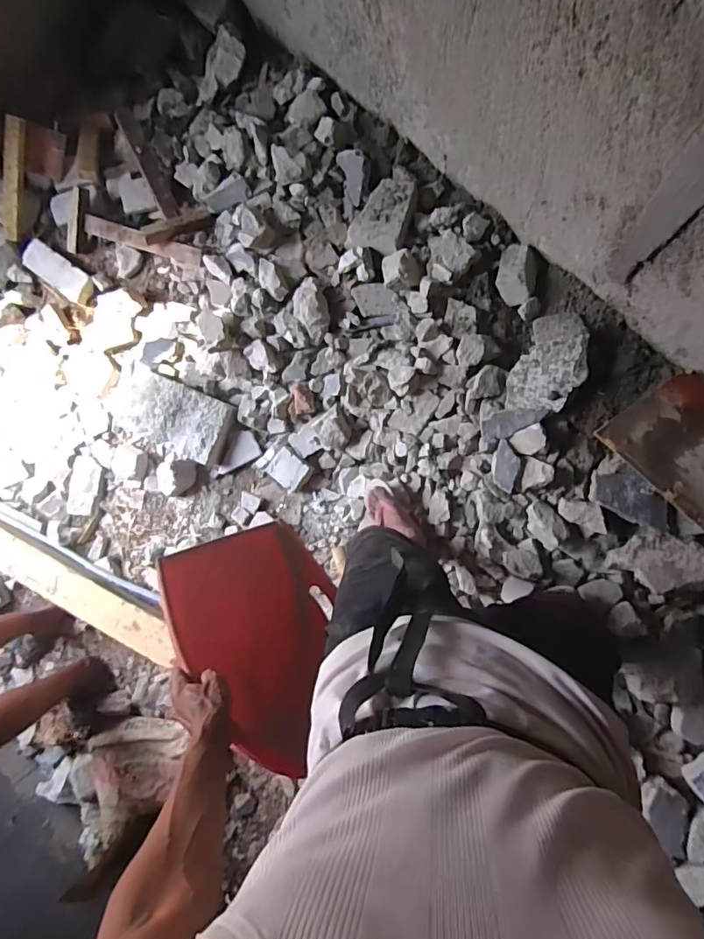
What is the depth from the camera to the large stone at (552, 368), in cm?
134.9
